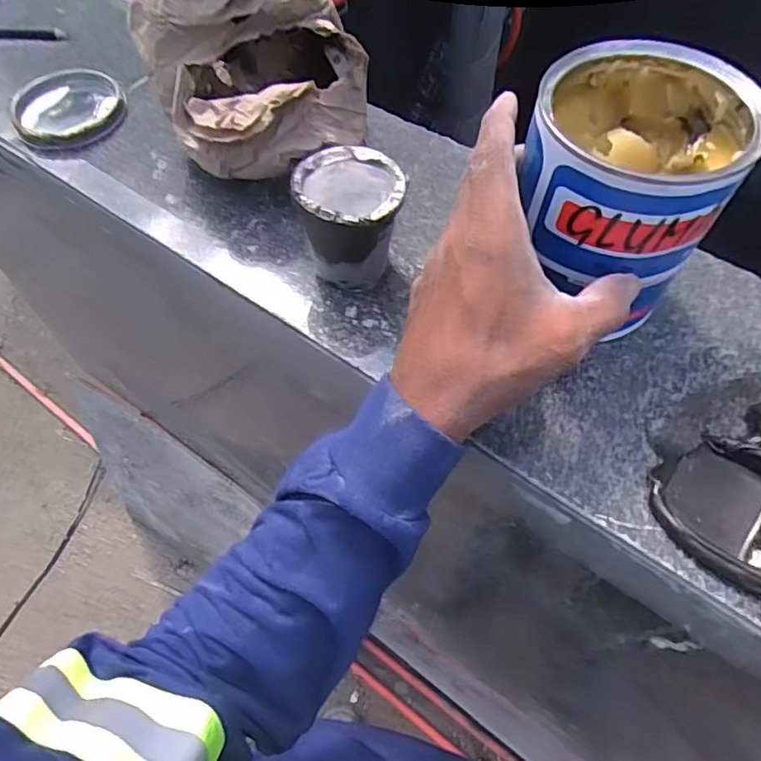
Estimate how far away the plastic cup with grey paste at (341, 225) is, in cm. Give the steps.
Edges: (348, 145), (348, 288)
Real span ≈ 8.8 cm
Span in pixels = 288 − 145 = 143 px
Focal length ≈ 580 px
Depth = focal length × real span ÷ span in pixels = 580 × 8.8 ÷ 143 = 35.7 cm
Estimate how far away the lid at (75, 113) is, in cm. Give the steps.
Edges: (10, 107), (126, 107)
Real span ≈ 9.8 cm
Span in pixels = 126 − 10 = 116 px
Depth = focal length × real span ÷ span in pixels = 580 × 9.8 ÷ 116 = 49.0 cm
